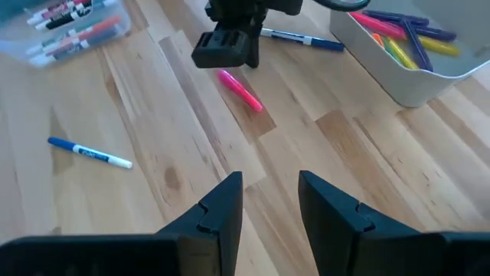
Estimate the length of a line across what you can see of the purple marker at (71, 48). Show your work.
Actual size ≈ 15.0 cm
Edges: (31, 64), (119, 31)
Size in pixels = sqrt((119 - 31)^2 + (64 - 31)^2) = 94 px
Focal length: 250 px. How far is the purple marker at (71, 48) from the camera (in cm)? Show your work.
Distance from the camera = focal length * actual size / size in pixels = 250 * 15.0 / 94 = 39.9 cm
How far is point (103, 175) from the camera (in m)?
0.33
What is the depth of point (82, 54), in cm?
41.2
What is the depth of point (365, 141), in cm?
30.6
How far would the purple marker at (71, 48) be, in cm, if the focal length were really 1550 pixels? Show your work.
Distance from the camera = focal length * actual size / size in pixels = 1550 * 15.0 / 94 = 247.3 cm
